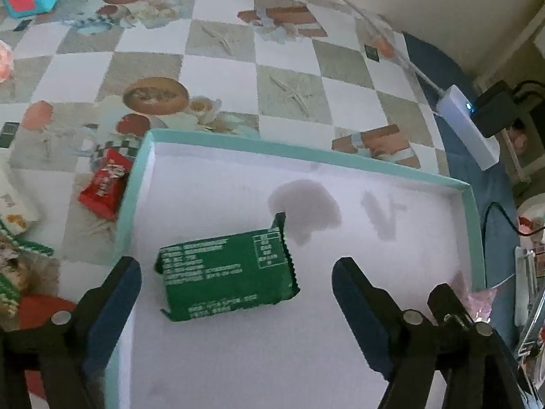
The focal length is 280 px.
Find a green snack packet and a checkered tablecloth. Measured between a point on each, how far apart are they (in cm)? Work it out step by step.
Green snack packet: pixel (229, 276), depth ≈ 14.1 cm
Checkered tablecloth: pixel (218, 42), depth ≈ 24.2 cm
Difference in the image plane ≈ 18.5 cm
Depth difference = 24.2 − 14.1 = 10.1 cm
Total distance = √(difference in the image plane² + depth difference²) = √(18.5² + 10.1²) = 21.1 cm
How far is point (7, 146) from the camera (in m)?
0.170
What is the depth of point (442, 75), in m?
0.317
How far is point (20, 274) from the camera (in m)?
0.123
